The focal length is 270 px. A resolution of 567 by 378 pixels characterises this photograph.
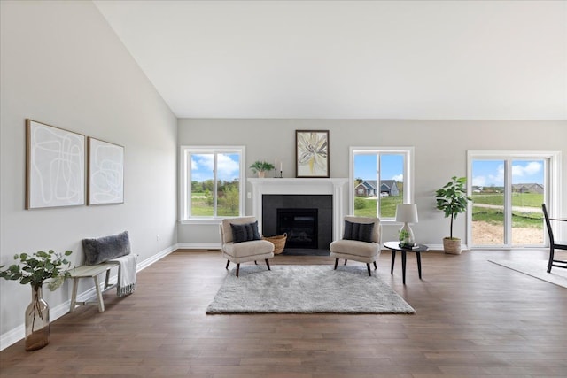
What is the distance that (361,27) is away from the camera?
374cm

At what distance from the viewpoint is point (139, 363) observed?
209cm

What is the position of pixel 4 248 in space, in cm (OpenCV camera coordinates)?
(-234, 50, 229)

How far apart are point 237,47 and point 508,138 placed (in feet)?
19.4

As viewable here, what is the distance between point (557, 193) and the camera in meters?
5.88

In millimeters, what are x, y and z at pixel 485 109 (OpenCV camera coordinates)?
(4074, -1612, 5516)

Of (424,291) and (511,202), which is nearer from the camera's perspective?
(424,291)

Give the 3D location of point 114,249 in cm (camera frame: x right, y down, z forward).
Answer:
(-209, 75, 338)

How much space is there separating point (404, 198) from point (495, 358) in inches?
164

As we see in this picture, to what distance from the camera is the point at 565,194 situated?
586cm

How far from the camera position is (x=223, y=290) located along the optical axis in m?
3.47

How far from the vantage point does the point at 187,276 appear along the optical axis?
410cm

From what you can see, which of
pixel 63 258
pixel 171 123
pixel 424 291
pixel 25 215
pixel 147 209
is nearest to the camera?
pixel 25 215

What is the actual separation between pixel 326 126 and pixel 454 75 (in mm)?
2419

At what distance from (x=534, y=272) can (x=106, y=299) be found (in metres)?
6.14

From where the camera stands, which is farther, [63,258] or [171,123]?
[171,123]

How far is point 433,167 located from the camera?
19.4 feet

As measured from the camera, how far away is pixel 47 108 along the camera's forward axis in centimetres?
269

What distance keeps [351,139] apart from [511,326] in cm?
413

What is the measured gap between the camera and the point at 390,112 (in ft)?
18.6

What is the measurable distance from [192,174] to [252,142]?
154cm

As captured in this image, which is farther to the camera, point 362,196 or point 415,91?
point 362,196

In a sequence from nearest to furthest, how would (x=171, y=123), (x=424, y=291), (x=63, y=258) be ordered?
(x=63, y=258)
(x=424, y=291)
(x=171, y=123)
